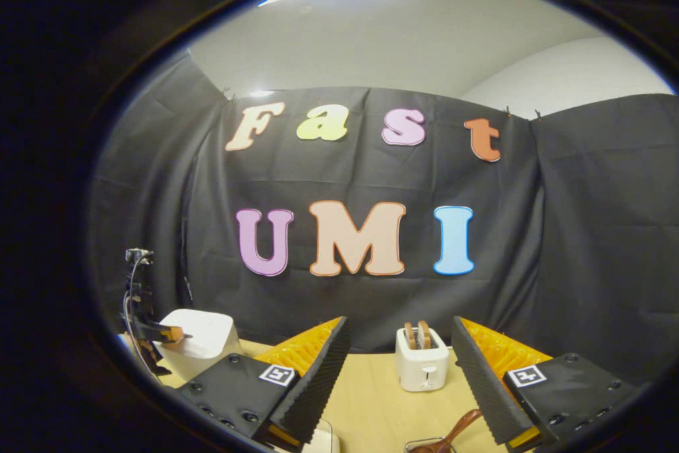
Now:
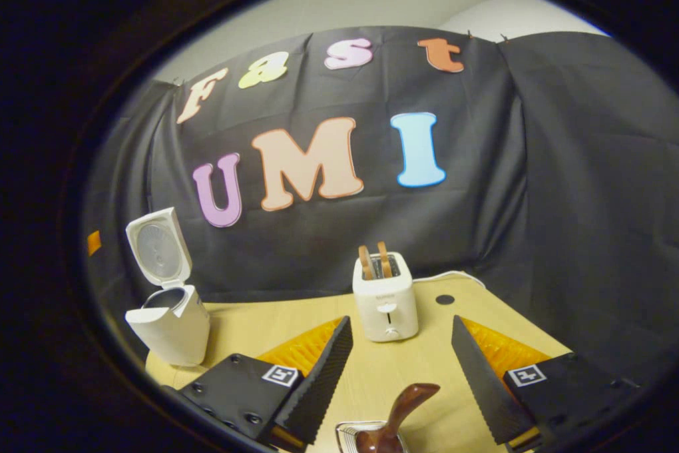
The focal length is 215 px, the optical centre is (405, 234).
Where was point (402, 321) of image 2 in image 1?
[435, 377]
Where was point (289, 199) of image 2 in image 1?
[337, 269]
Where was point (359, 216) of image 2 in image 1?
[396, 293]
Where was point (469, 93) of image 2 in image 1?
[502, 184]
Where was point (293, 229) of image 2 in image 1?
[334, 293]
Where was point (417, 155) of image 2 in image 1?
[453, 247]
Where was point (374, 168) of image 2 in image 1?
[415, 254]
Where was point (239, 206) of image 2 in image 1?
[285, 261]
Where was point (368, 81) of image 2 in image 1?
[419, 166]
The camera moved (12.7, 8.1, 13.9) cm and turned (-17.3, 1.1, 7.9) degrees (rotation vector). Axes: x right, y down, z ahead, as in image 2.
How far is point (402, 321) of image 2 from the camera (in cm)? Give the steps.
In image 1: (435, 377)
Lens distortion: too large to triangulate
Estimated depth ≈ 41.2 cm
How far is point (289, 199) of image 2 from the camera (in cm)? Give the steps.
In image 1: (337, 269)
Lens distortion: too large to triangulate
Estimated depth ≈ 64.5 cm
